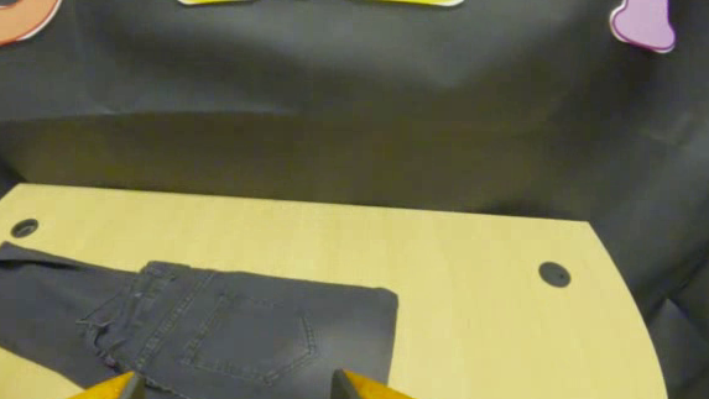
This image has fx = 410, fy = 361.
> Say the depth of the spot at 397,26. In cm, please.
That's 44.7 centimetres.
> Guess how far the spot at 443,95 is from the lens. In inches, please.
It's roughly 19.8 inches from the lens.
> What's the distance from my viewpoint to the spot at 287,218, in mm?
The spot at 287,218 sits about 594 millimetres away.
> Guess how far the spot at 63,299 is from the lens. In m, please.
I'd estimate 0.372 metres.
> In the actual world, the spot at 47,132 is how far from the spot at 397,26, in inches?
Roughly 22.6 inches in a straight line.
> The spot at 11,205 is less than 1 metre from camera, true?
Yep
